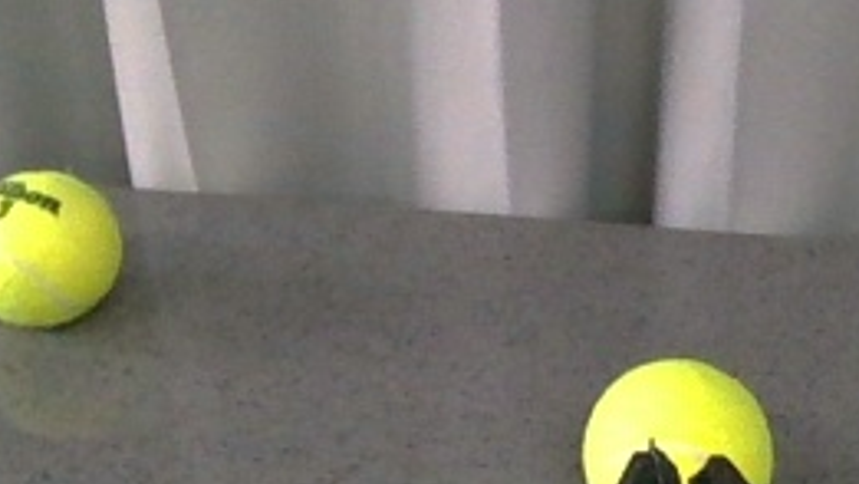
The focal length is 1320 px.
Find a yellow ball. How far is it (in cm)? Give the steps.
Location: (34, 248)
Endpoints: (37, 172), (37, 327)
Span in the image = 327 - 172 = 155 px
Physical span ≈ 6.7 cm
Distance = focal length × physical span / span in the image = 1320 × 6.7 / 155 = 57.1 cm
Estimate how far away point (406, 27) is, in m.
0.648
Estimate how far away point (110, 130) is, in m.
0.711
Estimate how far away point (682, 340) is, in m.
0.588
